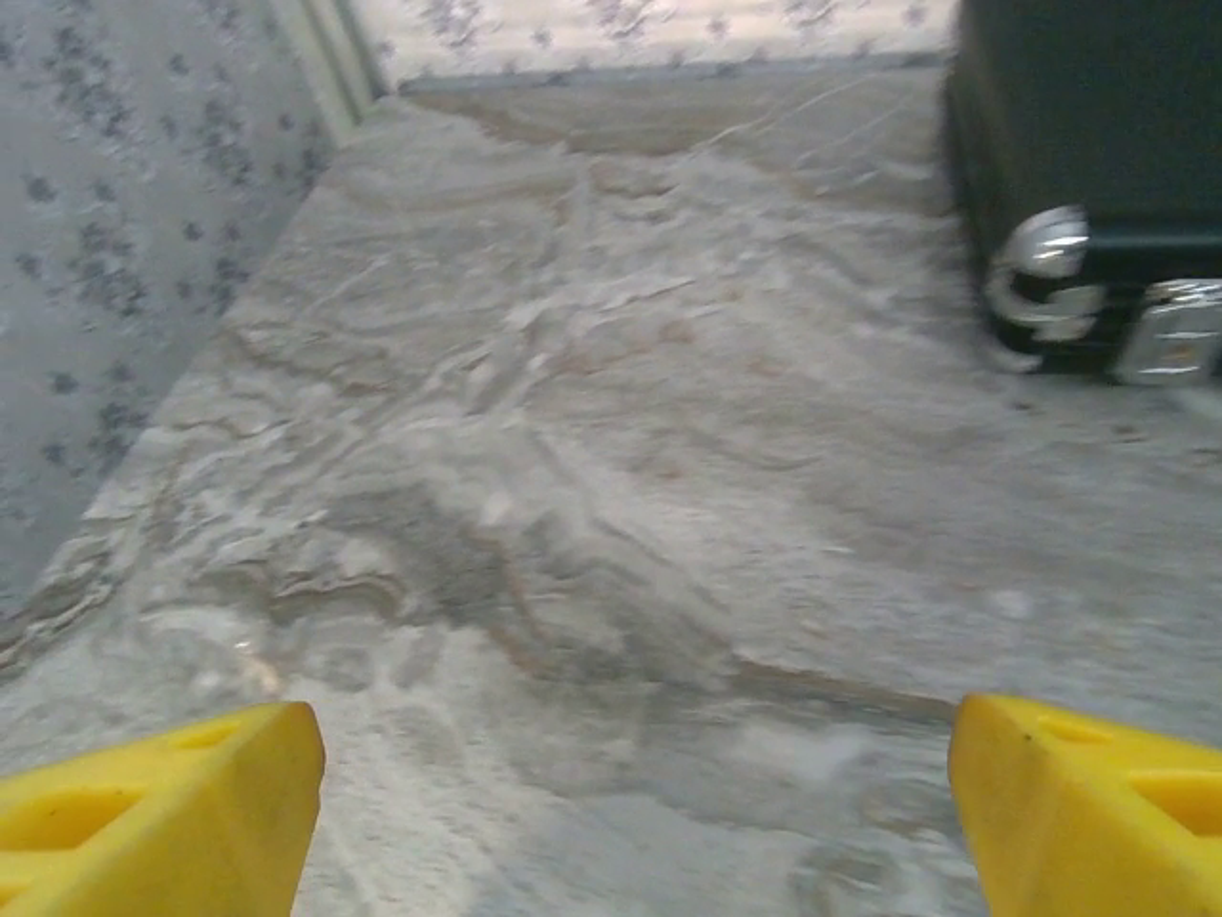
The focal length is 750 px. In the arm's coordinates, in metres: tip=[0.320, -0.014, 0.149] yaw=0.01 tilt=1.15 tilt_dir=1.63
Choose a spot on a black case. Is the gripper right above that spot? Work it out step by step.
Black case: at (1083, 104)
Where the gripper would land: below the picture
Error right in the picture: about 0.160 m
Error up in the picture: about 0.239 m
Picture right, in the arm's axes = (cos(yaw), sin(yaw)) = (cos(0.01), sin(0.01)) = (1.000, 0.010)
Picture up, in the arm's axes = (-sin(yaw), cos(yaw)) = (-0.010, 1.000)
Move = error right * picture right + error up * picture up = 0.160 * (1.000, 0.010) + 0.239 * (-0.010, 1.000) = (0.158, 0.241) m
Target = tip + move = (0.320, -0.014) + (0.158, 0.241) = (0.478, 0.227) m
Length of the move = sqrt(0.158^2 + 0.241^2) = 0.288 m
Lined up (within 0.02 m)? 0.288 >= 0.02, so no
